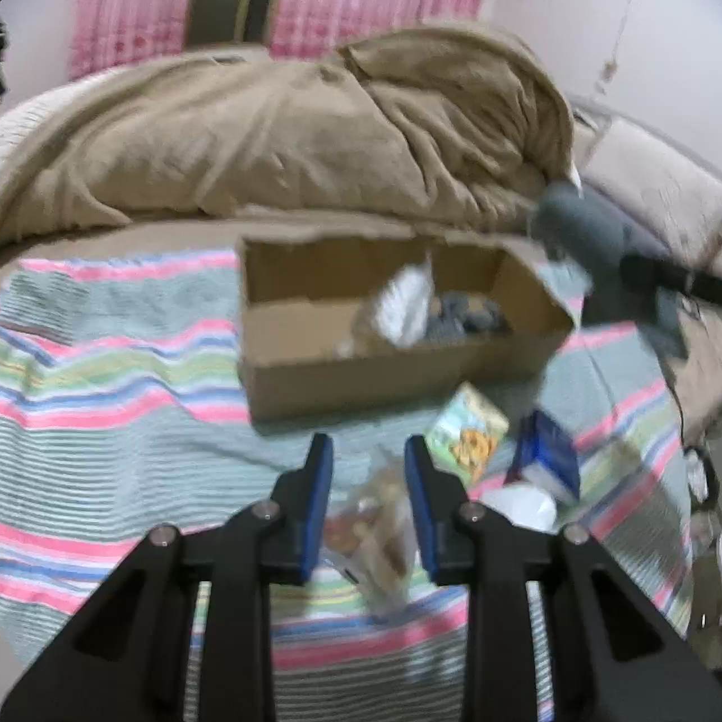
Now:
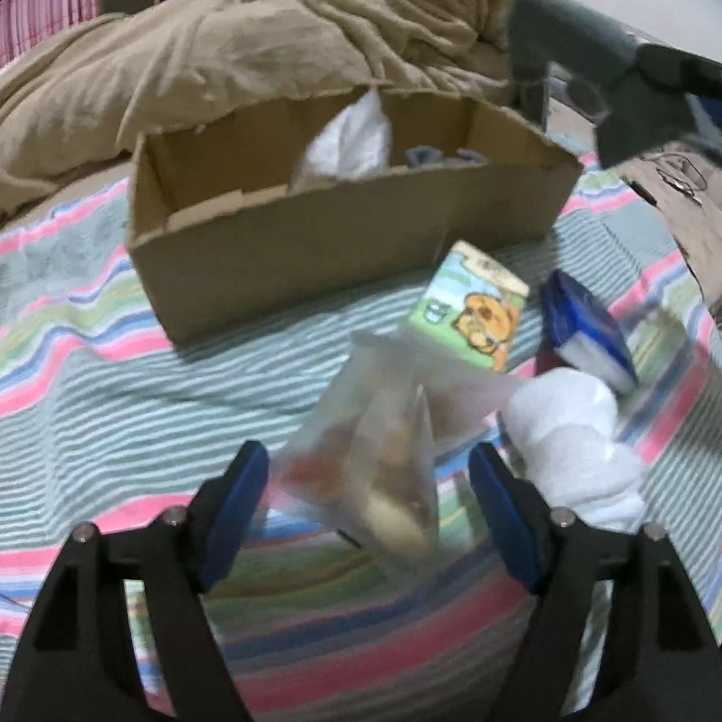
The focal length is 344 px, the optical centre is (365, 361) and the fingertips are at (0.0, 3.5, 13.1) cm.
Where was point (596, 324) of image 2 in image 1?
[553, 455]
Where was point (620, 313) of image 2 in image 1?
[584, 443]
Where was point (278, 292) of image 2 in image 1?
[337, 404]
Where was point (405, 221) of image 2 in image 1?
[432, 371]
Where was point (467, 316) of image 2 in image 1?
[460, 444]
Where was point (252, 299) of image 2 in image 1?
[319, 405]
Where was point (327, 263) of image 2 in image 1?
[374, 391]
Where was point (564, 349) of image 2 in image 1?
[525, 471]
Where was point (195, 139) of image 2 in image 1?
[285, 254]
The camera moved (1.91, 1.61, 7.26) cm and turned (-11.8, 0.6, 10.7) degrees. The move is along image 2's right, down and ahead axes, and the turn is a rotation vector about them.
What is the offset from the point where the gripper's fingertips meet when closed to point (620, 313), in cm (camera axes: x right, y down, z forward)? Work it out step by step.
In image 1: (584, 443)
Lens distortion: too large to triangulate
Estimated depth ≈ 19.1 cm
Right of the camera ≈ 17.8 cm
Down from the camera ≈ -3.3 cm
From the fingertips = (right, down, depth) − fingertips = (17.8, -3.3, 19.1) − (0.0, 3.5, 13.1) = (17.8, -6.8, 6.0) cm
If I closed now, would that point be between the fingertips? no
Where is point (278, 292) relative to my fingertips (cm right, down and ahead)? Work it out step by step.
In image 1: (337, 404)
Lens distortion: small
Corrected for the turn = (337, 404) rotated by (11.8, -0.6, -10.7) degrees = (335, 338)
Shift in x = 335 − 278 = 57 px
Pixels from centre = 335 − 365 = -30 px
Depth = (focal length × move right − pixels from centre × move ahead) / shift = (344 × 1.91 − (-30) × 7.26) / 57 = (657.04 − (-217.8)) / 57 = 874.84 / 57 = 15.3 cm
Right of the camera ≈ -4.0 cm
Down from the camera ≈ -3.2 cm
From the fingertips = (right, down, depth) − fingertips = (-4.0, -3.2, 15.3) − (0.0, 3.5, 13.1) = (-4.0, -6.7, 2.2) cm
If I closed now, would that point be between the fingertips? no
